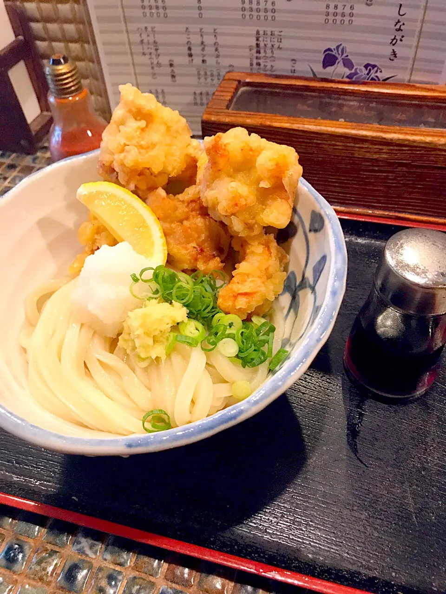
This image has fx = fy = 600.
> Determine the physical width of the metal cap on bottle located at 63,76. A rough figure will do. Tell me briefly.
Close to 25 mm.
> Jaw opening for the lemon wedge located at 125,217? A rough figure will do. Tell me briefly.
Just about 26 mm.
> Depth reading at the lemon wedge located at 125,217? A rough figure will do. Tell me briefly.
Estimated at 361 mm.
> Depth check: which is nearer the camera, the red glass bottle located at 70,111 or the fried chicken tempura located at 248,181? Tell me briefly.
the fried chicken tempura
